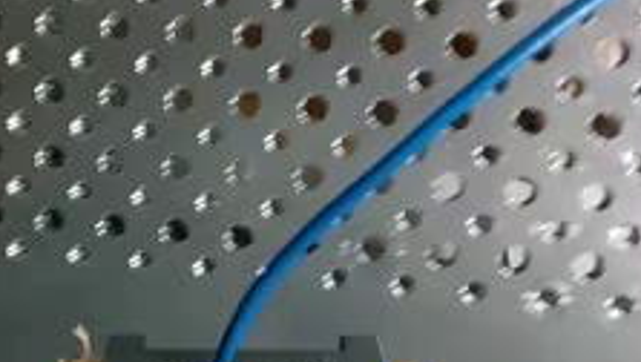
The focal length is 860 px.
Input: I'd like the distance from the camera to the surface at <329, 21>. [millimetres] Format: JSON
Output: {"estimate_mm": 254}
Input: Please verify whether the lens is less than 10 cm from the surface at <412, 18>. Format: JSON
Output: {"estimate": false}
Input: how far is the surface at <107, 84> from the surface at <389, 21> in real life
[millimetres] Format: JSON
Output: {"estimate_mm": 84}
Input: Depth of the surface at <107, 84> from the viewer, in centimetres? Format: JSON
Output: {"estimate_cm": 25.9}
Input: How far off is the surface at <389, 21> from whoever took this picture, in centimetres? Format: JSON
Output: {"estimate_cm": 25.4}
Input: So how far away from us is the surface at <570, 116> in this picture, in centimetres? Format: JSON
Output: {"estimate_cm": 25.3}
